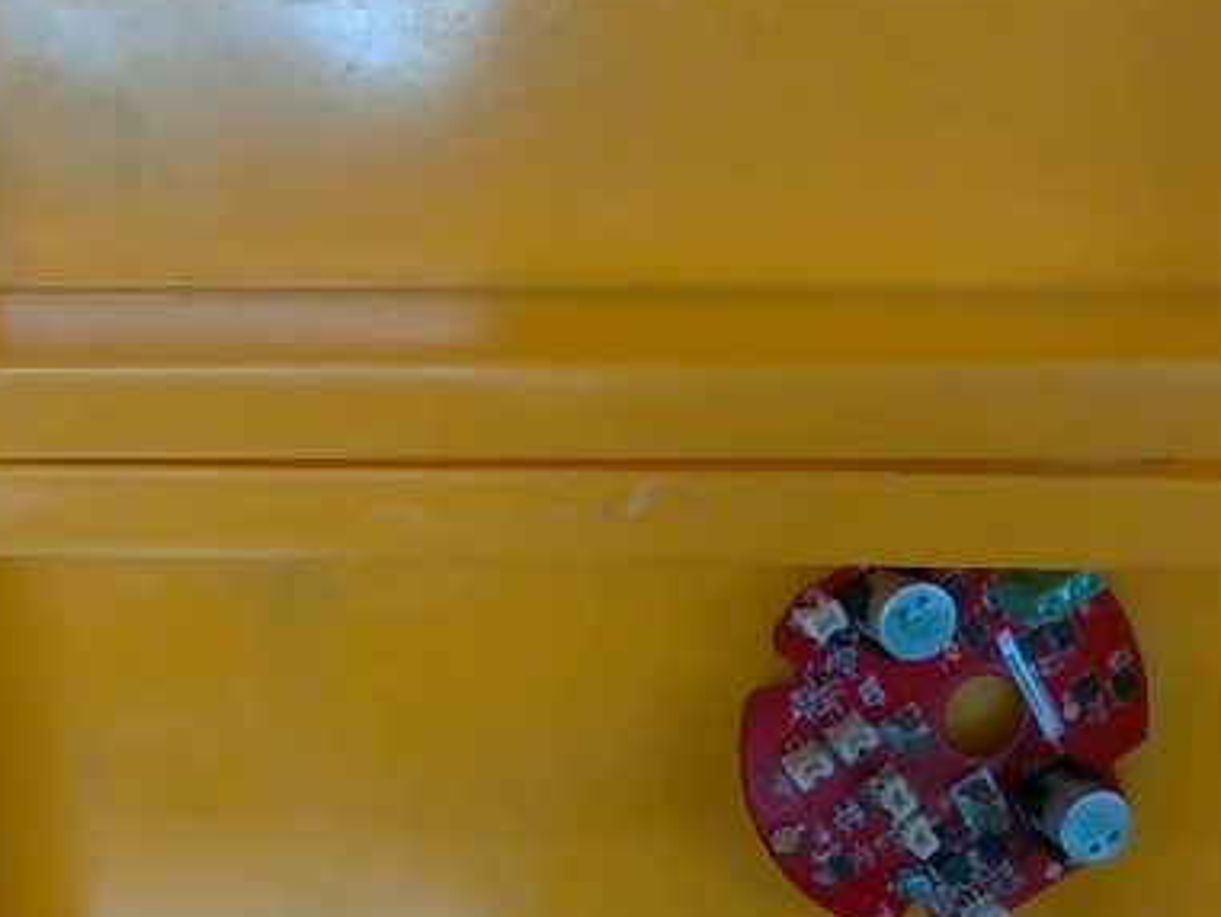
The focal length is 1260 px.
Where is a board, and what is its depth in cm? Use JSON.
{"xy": [946, 751], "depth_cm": 26.8}
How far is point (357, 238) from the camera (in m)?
0.243
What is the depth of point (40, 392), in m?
0.189
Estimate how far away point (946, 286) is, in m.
0.246
